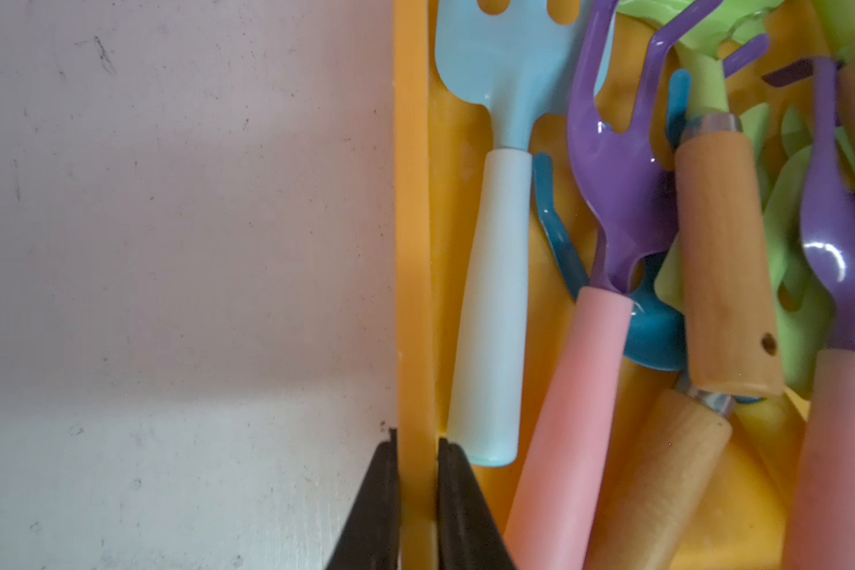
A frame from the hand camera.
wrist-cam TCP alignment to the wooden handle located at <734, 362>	right 10.0 centimeters, up 0.3 centimeters
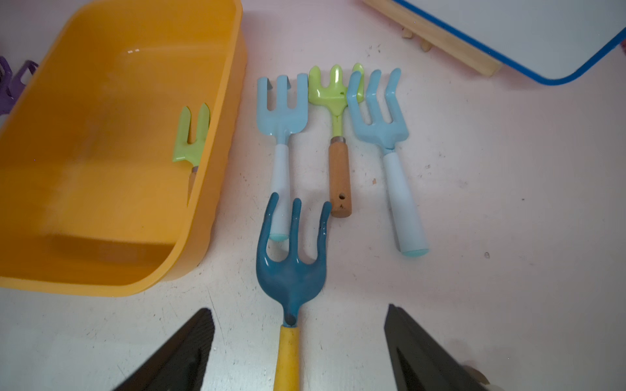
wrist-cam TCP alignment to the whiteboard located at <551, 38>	right 23.0 centimeters, up 11.8 centimeters
